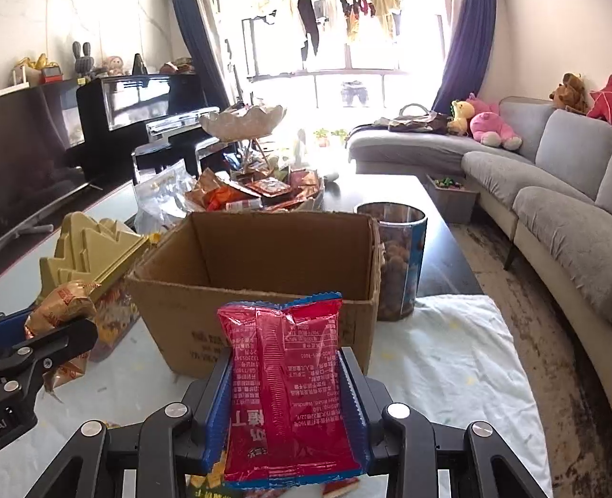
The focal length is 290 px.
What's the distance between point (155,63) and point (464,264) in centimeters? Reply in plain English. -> ~294.3 cm
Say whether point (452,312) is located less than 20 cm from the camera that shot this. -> no
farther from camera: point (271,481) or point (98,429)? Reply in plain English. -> Point (271,481) is farther.
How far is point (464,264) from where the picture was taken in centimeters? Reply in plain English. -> Approximately 50.2 cm.
